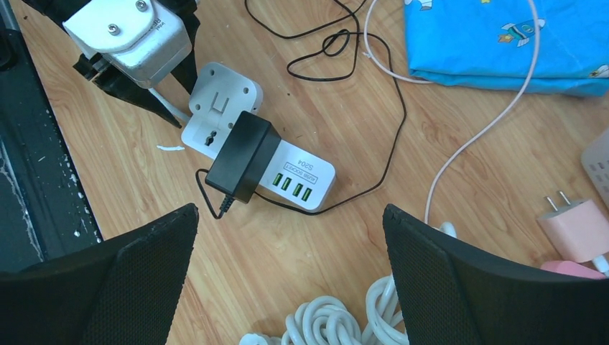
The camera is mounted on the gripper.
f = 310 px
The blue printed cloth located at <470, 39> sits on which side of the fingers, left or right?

right

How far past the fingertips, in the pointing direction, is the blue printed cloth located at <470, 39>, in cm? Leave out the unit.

21.5

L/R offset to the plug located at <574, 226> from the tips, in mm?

right by 238

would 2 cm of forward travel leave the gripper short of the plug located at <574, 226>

yep

